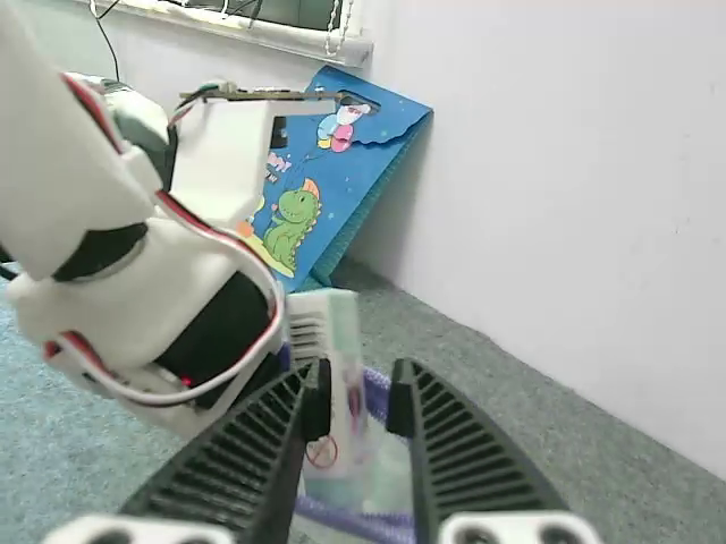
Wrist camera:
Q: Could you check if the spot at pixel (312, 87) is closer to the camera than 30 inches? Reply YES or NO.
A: YES
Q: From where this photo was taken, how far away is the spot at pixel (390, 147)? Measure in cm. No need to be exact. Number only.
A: 55
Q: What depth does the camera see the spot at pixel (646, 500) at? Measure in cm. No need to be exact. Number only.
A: 37
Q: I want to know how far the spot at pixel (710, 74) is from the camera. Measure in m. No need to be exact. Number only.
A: 0.37
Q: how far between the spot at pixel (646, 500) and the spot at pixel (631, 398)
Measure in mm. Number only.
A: 103
